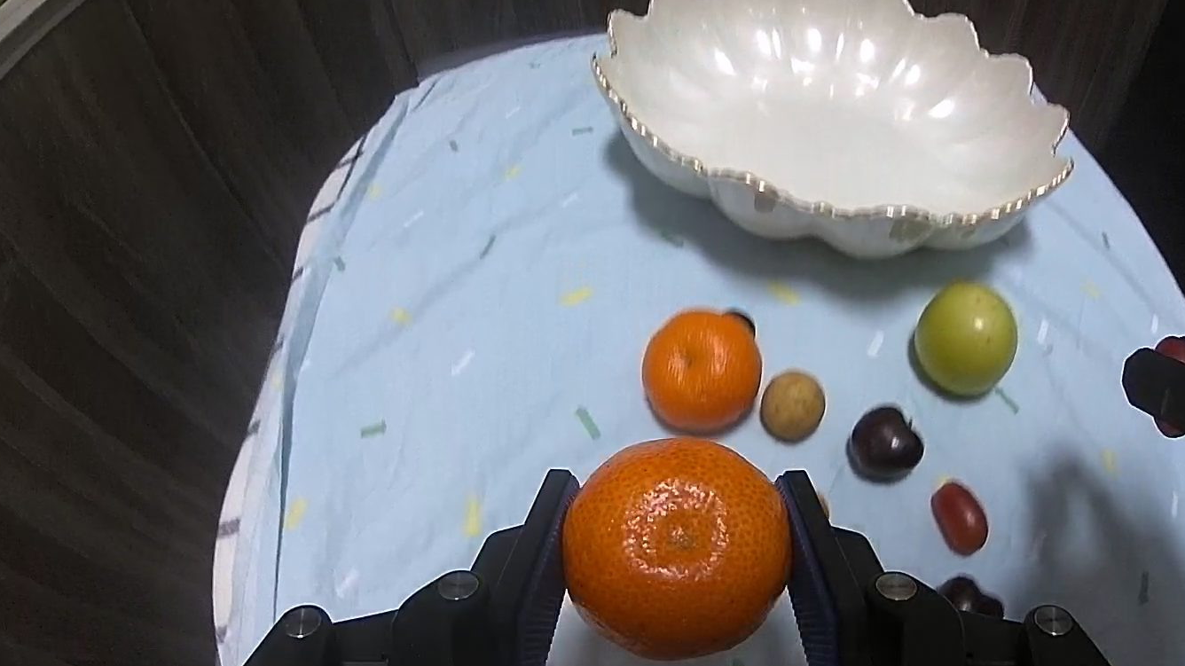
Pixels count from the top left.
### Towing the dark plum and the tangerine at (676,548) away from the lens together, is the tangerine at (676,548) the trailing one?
yes

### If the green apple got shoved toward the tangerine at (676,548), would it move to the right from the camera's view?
no

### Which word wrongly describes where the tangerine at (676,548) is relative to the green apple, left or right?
right

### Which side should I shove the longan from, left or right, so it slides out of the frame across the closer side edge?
left

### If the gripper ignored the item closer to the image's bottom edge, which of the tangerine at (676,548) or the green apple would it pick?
the green apple

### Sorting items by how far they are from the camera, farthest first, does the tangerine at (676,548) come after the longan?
yes

